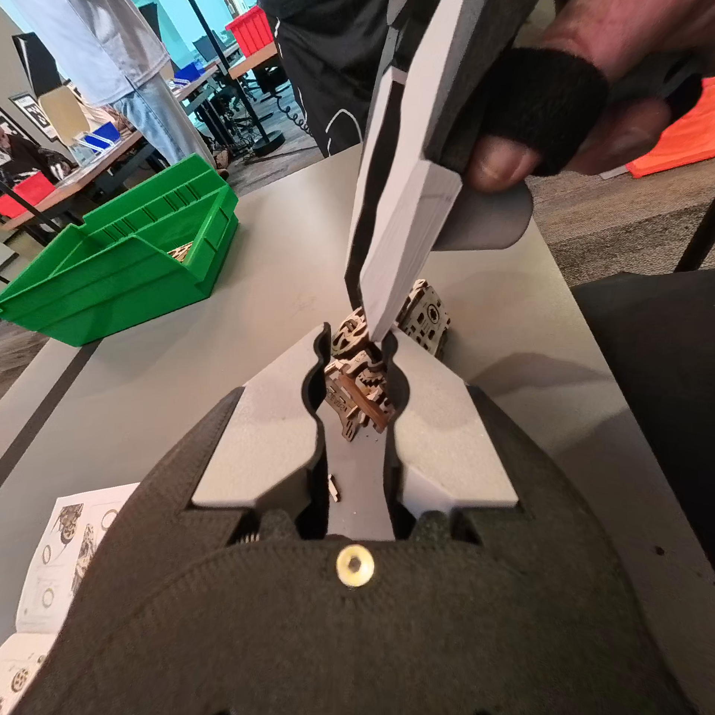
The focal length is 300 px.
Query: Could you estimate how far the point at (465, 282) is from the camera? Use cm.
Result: 23.8 centimetres
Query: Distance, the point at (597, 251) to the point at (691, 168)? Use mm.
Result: 479 millimetres
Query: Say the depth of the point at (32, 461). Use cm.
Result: 33.5 centimetres
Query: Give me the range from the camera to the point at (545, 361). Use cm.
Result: 17.9 centimetres
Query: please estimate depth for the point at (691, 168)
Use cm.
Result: 105.1 centimetres
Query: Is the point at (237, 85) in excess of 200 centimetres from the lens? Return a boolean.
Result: true
